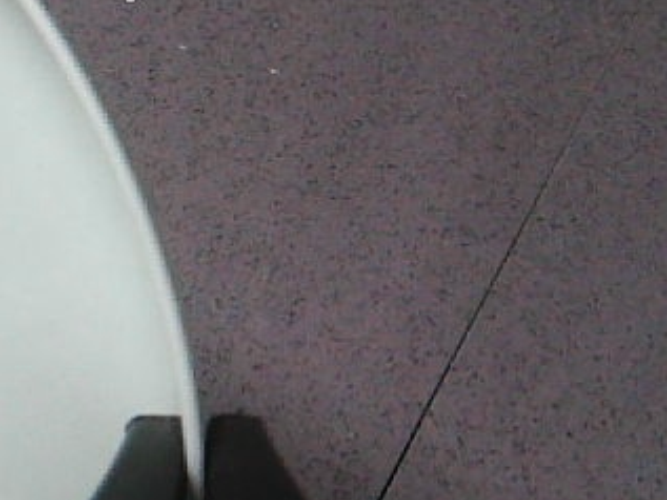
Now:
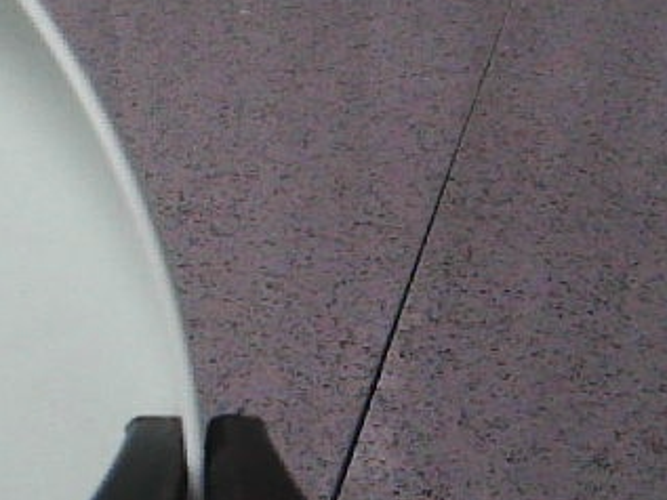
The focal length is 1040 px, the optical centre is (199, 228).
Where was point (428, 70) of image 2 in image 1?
[449, 228]
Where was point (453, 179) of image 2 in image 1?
[427, 423]
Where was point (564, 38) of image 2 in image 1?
[616, 208]
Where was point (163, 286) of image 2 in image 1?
moved
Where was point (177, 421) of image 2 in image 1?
on the gripper
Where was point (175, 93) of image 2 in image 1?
[165, 201]
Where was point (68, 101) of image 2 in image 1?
moved
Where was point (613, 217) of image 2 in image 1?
out of view
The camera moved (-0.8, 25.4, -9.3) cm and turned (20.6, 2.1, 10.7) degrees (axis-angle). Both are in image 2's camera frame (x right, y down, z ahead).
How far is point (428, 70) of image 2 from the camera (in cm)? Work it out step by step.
In image 1: (449, 228)
Lens distortion: small
Corrected for the turn = (449, 228) rotated by (-20.6, -2.1, -10.7) degrees = (454, 568)
Parallax in y = 568 - 70 = 498 px
Pixels from centre = 568 - 228 = 340 px
Depth = (focal length * move down - pixels from centre * move ahead) / parallax = (1040 * 25.4 - 340 * (-9.3)) / 498 = (26416 - (-3162)) / 498 = 29578 / 498 = 59.4 cm
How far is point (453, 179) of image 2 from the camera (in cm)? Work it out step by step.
In image 1: (427, 423)
Lens distortion: small
Corrected for the turn = (427, 423) rotated by (-20.6, -2.1, -10.7) degrees = (490, 800)
Parallax in y = 800 - 179 = 621 px
Pixels from centre = 800 - 228 = 572 px
Depth = (focal length * move down - pixels from centre * move ahead) / parallax = (1040 * 25.4 - 572 * (-9.3)) / 621 = (26416 - (-5319.6)) / 621 = 31735.6 / 621 = 51.1 cm
